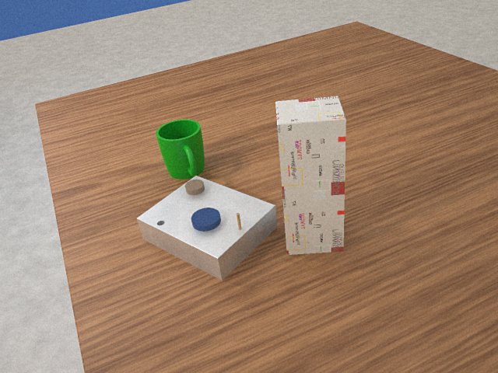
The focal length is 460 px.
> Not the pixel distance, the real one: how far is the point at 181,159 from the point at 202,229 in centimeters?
19.9 cm
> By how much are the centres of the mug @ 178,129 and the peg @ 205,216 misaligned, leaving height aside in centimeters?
21.8 cm
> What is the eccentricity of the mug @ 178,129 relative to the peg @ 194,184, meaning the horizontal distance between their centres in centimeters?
13.3 cm
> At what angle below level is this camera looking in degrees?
35°
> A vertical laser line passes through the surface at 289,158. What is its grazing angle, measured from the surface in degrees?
0°
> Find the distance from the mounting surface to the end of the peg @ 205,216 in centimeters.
1.0 cm
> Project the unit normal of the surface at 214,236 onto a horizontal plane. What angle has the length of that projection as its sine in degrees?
0°
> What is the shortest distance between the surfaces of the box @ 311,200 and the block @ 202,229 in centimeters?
1.1 cm
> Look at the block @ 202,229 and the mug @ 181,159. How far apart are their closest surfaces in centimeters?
1.8 cm
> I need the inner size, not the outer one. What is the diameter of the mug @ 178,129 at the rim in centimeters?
6.9 cm
